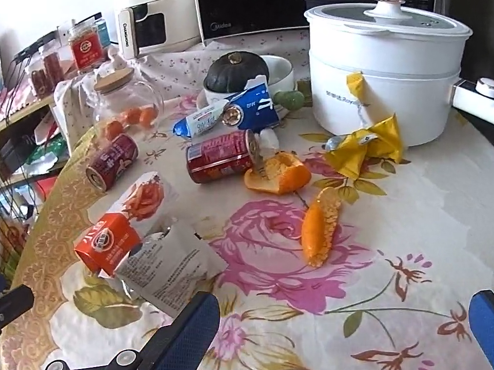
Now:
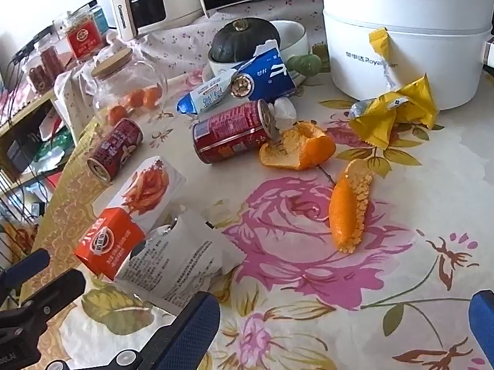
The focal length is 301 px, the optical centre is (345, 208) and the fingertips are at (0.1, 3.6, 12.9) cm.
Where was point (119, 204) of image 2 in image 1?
[119, 210]
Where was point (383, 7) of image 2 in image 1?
[360, 53]
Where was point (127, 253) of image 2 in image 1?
[125, 253]
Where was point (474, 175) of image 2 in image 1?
[434, 204]
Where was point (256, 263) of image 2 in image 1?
[236, 271]
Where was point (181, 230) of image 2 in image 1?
[173, 237]
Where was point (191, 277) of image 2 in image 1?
[180, 278]
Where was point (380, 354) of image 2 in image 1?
[340, 352]
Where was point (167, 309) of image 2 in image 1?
[157, 305]
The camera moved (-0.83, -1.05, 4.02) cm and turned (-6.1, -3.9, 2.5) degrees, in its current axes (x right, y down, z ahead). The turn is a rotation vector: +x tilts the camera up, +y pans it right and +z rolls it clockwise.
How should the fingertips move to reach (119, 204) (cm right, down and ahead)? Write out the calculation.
Same point in image 1: (119, 210)
Lens distortion: too large to triangulate
Estimated depth ≈ 20.4 cm
Right of the camera ≈ -19.3 cm
Down from the camera ≈ -0.3 cm
Offset = (right, down, depth) − fingertips = (-19.3, -0.3, 20.4) − (0.1, 3.6, 12.9) = (-19.4, -3.9, 7.5) cm
Is that point where the fingertips would close? no
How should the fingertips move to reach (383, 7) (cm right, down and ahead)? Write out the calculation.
Same point in image 1: (360, 53)
Lens distortion: too large to triangulate
Estimated depth ≈ 24.7 cm
Right of the camera ≈ 3.8 cm
Down from the camera ≈ -19.9 cm
Offset = (right, down, depth) − fingertips = (3.8, -19.9, 24.7) − (0.1, 3.6, 12.9) = (3.7, -23.5, 11.8) cm
Is that point where the fingertips would close? no
